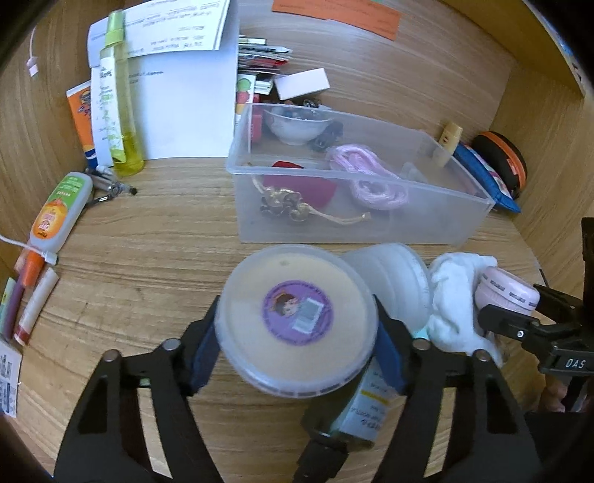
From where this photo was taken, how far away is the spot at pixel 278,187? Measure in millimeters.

around 144 millimeters

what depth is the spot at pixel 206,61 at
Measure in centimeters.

around 17.9 centimeters

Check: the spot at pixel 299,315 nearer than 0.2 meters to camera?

yes

